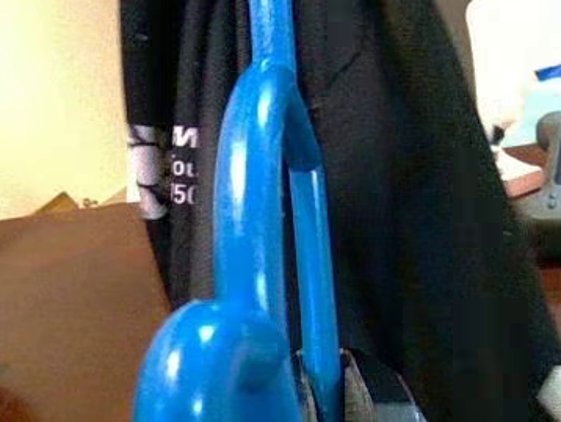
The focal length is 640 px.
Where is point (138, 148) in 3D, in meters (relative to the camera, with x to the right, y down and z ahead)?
(-0.030, -0.013, 0.133)

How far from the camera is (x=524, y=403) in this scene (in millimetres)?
110

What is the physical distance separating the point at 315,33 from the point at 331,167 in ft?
0.073

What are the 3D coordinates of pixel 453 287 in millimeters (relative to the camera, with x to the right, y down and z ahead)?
(29, 13, 108)

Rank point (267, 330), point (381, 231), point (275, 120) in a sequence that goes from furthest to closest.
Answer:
point (381, 231)
point (275, 120)
point (267, 330)

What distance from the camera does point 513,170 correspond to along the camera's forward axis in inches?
22.36

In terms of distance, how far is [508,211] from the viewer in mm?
110

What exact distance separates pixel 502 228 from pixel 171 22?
0.081 metres

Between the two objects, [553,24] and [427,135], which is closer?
[427,135]

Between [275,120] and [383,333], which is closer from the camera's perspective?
[275,120]

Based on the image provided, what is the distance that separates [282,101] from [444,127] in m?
0.054

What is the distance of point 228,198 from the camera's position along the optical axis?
6.2 cm

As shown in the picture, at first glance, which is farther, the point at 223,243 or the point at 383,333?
the point at 383,333

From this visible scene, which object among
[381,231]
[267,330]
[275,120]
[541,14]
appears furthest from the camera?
[541,14]

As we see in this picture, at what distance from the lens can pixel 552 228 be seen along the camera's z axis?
442 millimetres

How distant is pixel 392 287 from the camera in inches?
4.35

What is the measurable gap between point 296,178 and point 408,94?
0.129ft

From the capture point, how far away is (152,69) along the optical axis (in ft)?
0.414

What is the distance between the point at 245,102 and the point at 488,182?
0.055 metres

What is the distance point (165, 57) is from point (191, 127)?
0.016 m

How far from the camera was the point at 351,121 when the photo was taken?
0.116 m

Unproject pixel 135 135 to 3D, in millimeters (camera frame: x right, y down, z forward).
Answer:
(-30, -15, 130)

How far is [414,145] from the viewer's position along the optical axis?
0.117 meters
